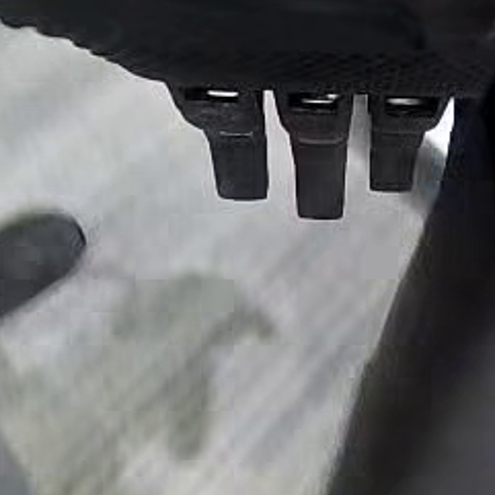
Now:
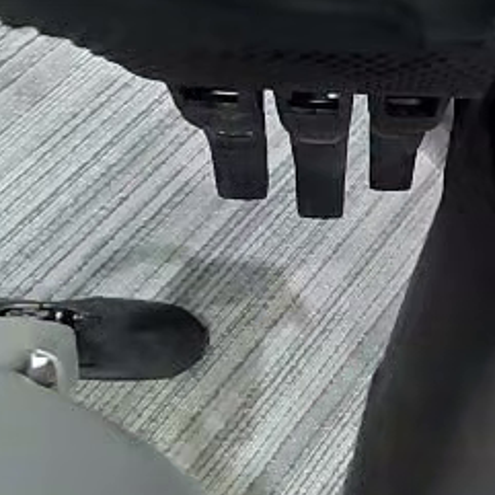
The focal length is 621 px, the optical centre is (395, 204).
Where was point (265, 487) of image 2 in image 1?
out of view
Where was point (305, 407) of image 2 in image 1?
out of view
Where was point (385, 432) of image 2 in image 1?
on the gripper
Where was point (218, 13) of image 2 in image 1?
on the gripper
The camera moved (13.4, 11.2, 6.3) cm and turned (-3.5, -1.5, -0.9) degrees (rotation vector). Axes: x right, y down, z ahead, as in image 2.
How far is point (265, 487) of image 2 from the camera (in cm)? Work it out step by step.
Same point in image 1: out of view, so can't triangulate
Estimated depth ≈ 57.1 cm
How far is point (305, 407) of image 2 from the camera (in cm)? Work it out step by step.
Same point in image 1: out of view, so can't triangulate
Estimated depth ≈ 58.9 cm
